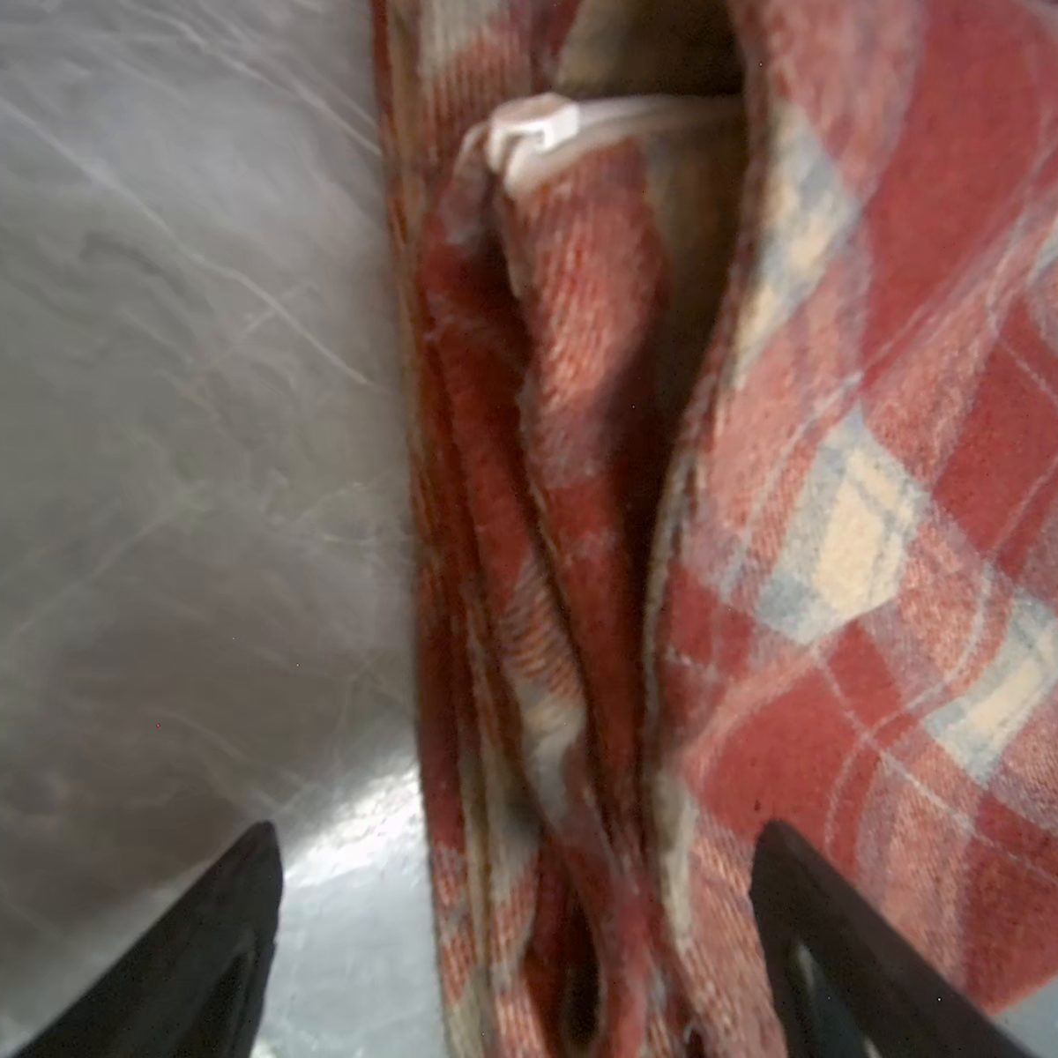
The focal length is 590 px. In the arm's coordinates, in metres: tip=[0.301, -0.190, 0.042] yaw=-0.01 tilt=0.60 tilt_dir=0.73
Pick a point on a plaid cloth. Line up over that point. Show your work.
Plaid cloth: pixel (757, 328)
Spot straight below the gripper: (476, 809)
Gap right in the picture ≈ 0.025 m
Gap up in the picture ≈ 0.076 m
Picture right, in the arm's axes = (cos(yaw), sin(yaw)) = (cos(-0.01), sin(-0.01)) = (1.000, -0.010)
Picture up, in the arm's axes = (-sin(yaw), cos(yaw)) = (0.010, 1.000)
Move = gap right · picture right + gap up · picture up = 0.025 · (1.000, -0.010) + 0.076 · (0.010, 1.000) = (0.026, 0.076) m
Goal = tip + move = (0.301, -0.190) + (0.026, 0.076) = (0.327, -0.114) m
Distance to move = √(0.026² + 0.076²) = 0.080 m
Lined up before the move (within 0.02 m)? 0.080 ≥ 0.02, so no
